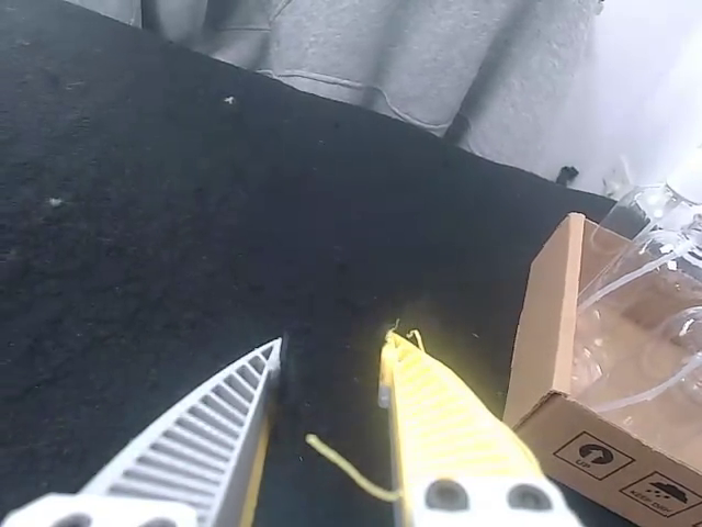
From where the picture was taken, the point at (508, 65) is about 21.7 in away.
The z-distance from the camera to the point at (67, 19) is 14.9 in.
The point at (194, 172) lies at roughly 12.0 in from the camera.
Of the point at (497, 387) and the point at (616, 89), the one farther from the camera is the point at (616, 89).
The vector from the point at (329, 176) to the point at (194, 172) has a length of 3.5 in.
From the lens, the point at (166, 254) is about 10.0 in away.
